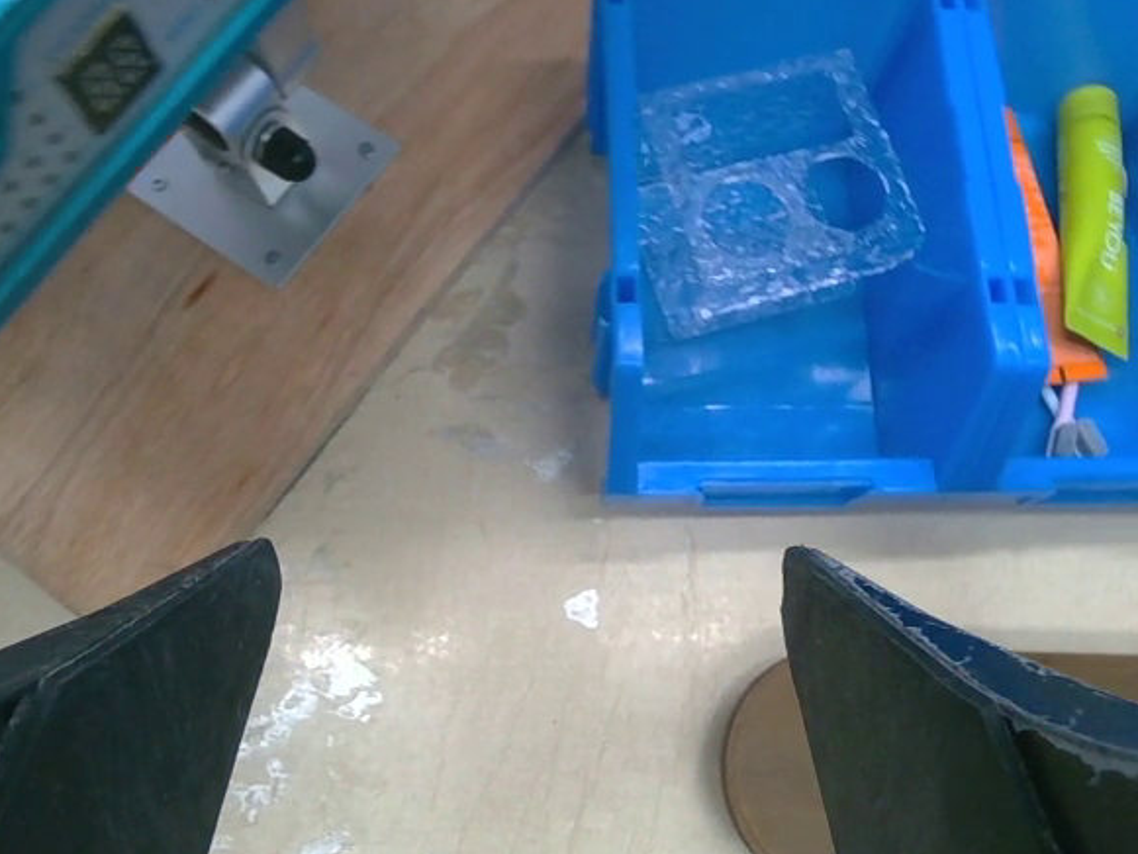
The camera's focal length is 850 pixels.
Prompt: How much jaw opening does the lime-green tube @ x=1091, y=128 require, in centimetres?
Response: 2.9 cm

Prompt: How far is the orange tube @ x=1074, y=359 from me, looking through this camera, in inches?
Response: 16.1 in

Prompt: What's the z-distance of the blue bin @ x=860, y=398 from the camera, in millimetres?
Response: 422 mm

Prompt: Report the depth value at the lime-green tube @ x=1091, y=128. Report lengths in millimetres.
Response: 434 mm

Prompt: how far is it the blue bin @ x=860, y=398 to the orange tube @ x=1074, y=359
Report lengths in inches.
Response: 4.1 in

